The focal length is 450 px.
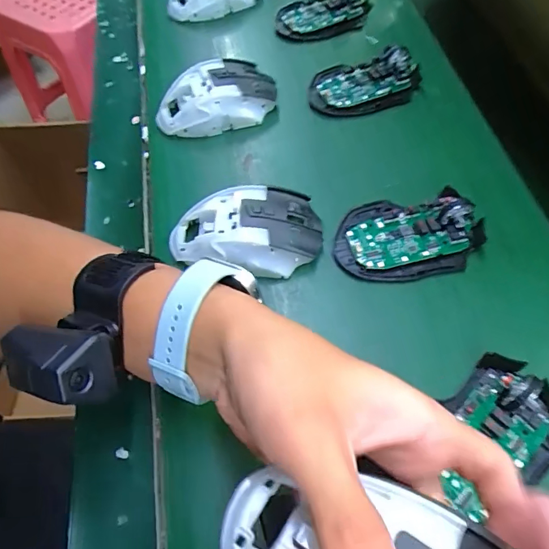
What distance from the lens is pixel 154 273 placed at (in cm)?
24.8

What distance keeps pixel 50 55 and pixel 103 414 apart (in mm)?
1023

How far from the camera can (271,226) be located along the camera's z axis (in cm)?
32.6

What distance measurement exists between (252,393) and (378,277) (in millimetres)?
200

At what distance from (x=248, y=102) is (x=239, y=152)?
1.91 inches

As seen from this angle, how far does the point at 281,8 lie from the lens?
0.526 metres

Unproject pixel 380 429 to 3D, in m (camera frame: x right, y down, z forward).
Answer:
(0.040, 0.059, 0.169)

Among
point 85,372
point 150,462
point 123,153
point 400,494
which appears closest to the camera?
point 400,494

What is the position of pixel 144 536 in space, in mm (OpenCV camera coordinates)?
(-75, 151, 257)

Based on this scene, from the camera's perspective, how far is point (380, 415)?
0.170 m

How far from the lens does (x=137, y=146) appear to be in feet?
1.340

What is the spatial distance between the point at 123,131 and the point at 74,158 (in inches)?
27.13

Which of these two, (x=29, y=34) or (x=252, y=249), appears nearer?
(x=252, y=249)

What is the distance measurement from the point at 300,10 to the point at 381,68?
0.439 feet

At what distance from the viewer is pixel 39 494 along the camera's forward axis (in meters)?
0.408

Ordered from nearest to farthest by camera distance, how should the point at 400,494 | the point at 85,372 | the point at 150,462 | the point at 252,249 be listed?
the point at 400,494 < the point at 85,372 < the point at 150,462 < the point at 252,249

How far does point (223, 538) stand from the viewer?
17.2 centimetres

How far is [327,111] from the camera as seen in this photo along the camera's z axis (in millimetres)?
430

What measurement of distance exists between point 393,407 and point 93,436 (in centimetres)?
19.6

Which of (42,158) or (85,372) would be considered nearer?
(85,372)

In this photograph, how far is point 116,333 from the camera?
0.236 metres

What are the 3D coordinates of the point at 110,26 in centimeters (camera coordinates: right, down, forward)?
(-19.1, -28.8, 51.9)

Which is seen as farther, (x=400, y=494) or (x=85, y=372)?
(x=85, y=372)
